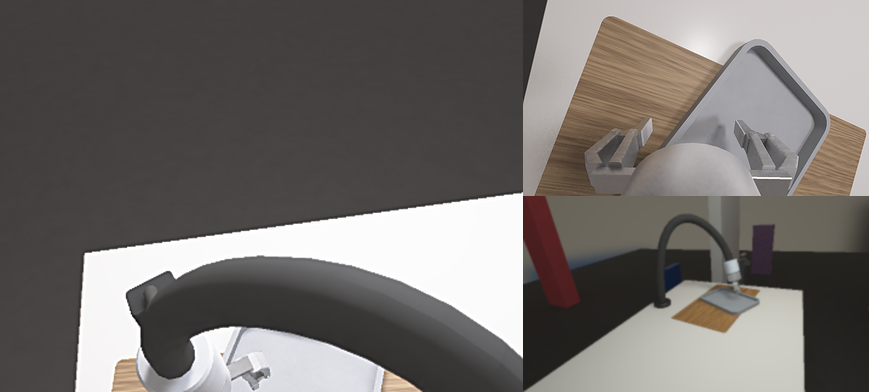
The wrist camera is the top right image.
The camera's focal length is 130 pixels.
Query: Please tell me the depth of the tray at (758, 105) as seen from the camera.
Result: 178 millimeters
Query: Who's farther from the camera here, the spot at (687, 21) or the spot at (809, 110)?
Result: the spot at (809, 110)
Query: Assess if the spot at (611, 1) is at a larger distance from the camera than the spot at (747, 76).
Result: no
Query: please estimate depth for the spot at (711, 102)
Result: 160 millimeters
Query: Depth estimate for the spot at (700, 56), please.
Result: 157 millimeters
